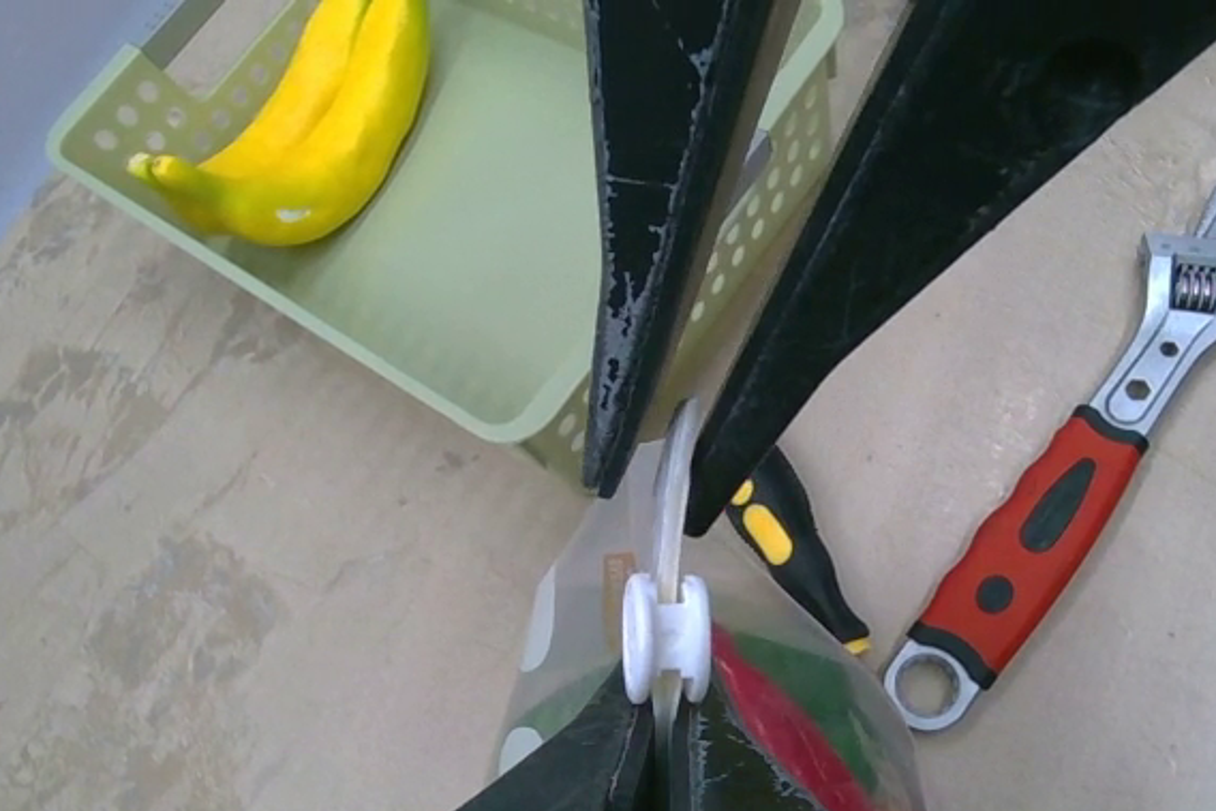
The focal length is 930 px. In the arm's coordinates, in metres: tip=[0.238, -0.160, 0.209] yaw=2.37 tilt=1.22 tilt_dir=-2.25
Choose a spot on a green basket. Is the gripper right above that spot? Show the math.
Green basket: at (446, 289)
Where the gripper would land: (674, 670)
Error right in the image ≈ -0.167 m
Error up in the image ≈ 0.222 m
Image right, in the arm's axes = (cos(yaw), sin(yaw)) = (cos(2.37), sin(2.37)) = (-0.717, 0.697)
Image up, in the arm's axes = (-sin(yaw), cos(yaw)) = (-0.697, -0.717)
Move = error right × image right + error up × image up = -0.167 × (-0.717, 0.697) + 0.222 × (-0.697, -0.717) = (-0.035, -0.276) m
Target = tip + move = (0.238, -0.160) + (-0.035, -0.276) = (0.203, -0.436) m
Distance to move = √((-0.035)² + (-0.276)²) = 0.278 m
Lined up (within 0.02 m)? 0.278 ≥ 0.02, so no
